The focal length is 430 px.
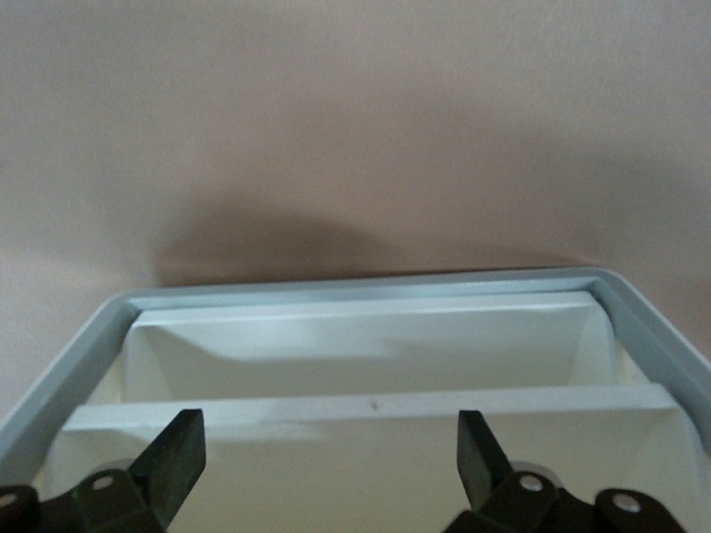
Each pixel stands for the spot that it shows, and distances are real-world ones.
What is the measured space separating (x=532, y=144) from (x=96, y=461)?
0.784 ft

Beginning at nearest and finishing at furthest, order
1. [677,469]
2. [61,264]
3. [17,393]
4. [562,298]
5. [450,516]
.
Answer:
[677,469], [450,516], [562,298], [61,264], [17,393]

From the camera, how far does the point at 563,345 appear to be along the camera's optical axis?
23.7 cm

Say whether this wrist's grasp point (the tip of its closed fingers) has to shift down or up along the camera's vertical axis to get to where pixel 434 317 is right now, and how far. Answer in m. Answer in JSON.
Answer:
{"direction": "up", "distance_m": 0.038}

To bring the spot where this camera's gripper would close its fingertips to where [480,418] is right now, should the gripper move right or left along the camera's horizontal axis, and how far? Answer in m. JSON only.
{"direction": "right", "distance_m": 0.050}

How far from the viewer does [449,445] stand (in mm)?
178

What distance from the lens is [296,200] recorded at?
223 millimetres

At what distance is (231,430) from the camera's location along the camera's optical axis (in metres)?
0.17

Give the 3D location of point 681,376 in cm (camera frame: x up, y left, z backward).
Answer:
(-4.3, -13.0, -17.2)

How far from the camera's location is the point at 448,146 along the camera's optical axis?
205 millimetres

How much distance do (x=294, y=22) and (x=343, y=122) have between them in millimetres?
46

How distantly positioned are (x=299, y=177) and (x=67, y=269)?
0.15 meters

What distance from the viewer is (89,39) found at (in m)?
0.19

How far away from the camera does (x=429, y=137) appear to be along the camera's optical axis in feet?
0.67

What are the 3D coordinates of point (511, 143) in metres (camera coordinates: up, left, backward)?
(0.060, -0.072, -0.203)

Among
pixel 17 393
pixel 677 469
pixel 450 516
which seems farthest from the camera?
pixel 17 393

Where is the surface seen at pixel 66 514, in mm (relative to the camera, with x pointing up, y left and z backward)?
(-57, 68, -99)

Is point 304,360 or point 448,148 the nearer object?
point 448,148

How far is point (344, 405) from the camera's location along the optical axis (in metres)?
0.17

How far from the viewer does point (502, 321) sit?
0.760ft

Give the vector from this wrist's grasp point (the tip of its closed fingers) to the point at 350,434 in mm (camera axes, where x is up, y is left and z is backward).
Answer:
(-4, -7, -11)

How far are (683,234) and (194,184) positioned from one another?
0.840ft

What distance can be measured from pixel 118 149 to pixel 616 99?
0.24m

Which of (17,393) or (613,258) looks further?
(17,393)

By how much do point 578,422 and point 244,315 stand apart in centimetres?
16.7

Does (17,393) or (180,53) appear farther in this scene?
(17,393)

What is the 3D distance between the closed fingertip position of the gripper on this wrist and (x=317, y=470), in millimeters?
35
